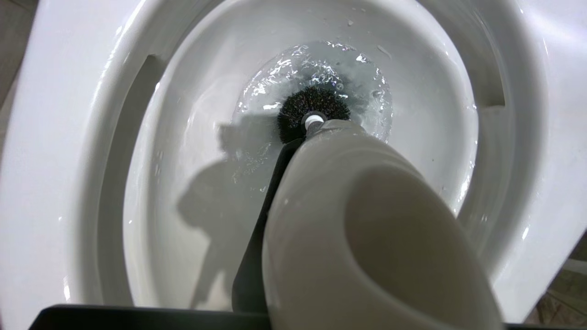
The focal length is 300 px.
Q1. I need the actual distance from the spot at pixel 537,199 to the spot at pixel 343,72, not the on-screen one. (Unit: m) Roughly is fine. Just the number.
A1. 0.20

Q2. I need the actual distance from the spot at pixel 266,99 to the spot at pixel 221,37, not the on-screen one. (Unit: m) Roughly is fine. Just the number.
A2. 0.09

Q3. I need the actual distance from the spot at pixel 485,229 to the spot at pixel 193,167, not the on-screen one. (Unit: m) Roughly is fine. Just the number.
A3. 0.27

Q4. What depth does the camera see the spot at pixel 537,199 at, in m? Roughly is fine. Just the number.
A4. 0.21

